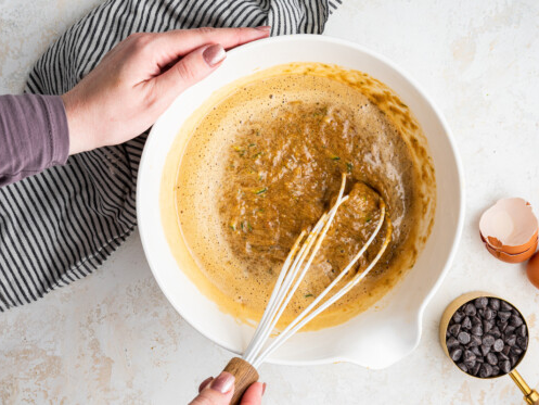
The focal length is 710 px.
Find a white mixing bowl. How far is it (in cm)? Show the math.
Position in the image: (400, 302)
Edges: (212, 77), (410, 351)
Apparent size = sqrt((410 - 212)**2 + (351 - 77)**2) = 338 px
Real size ~ 23.8 cm
Distance = focal length * real size / apparent size = 710 * 23.8 / 338 = 50.0 cm
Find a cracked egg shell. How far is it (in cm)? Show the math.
Position in the image: (510, 230)
Edges: (503, 199), (517, 262)
Apparent size = sqrt((517 - 503)**2 + (262 - 199)**2) = 65 px
Real size ~ 5.1 cm
Distance = focal length * real size / apparent size = 710 * 5.1 / 65 = 55.7 cm
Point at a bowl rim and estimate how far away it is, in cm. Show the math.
Position in the image: (451, 148)
Edges: (162, 288), (445, 118)
Apparent size = sqrt((445 - 162)**2 + (288 - 118)**2) = 330 px
Real size ~ 21.8 cm
Distance = focal length * real size / apparent size = 710 * 21.8 / 330 = 46.9 cm
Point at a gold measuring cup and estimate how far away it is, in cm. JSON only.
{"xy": [513, 372], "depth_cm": 56.0}
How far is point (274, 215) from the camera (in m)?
0.542
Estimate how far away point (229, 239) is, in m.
0.557
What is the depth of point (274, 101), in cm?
53.6
